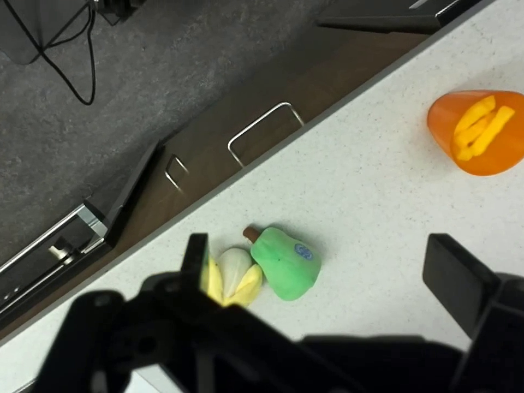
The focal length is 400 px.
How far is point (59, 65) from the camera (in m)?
1.267
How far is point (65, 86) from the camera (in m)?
1.300
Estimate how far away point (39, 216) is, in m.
1.511
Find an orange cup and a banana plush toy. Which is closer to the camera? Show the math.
Orange cup: pixel (512, 144), depth ≈ 37.1 cm
Banana plush toy: pixel (234, 269), depth ≈ 46.5 cm
Compare the depths: 37.1 < 46.5
Closer to the camera: orange cup
